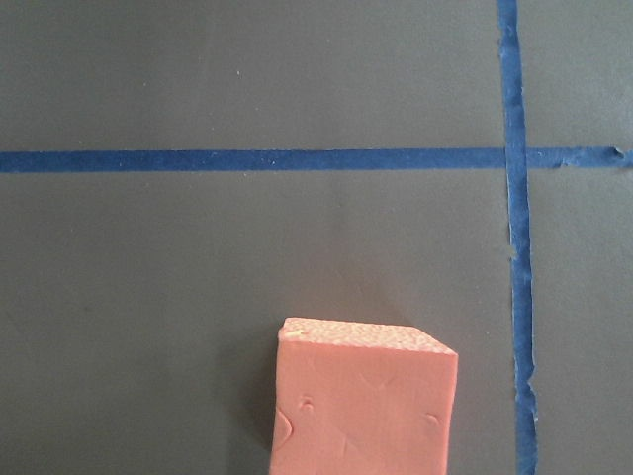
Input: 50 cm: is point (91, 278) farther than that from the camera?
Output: No.
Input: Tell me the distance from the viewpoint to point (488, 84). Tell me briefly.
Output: Its depth is about 21.5 cm.
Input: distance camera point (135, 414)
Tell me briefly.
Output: 20.4 cm or so.
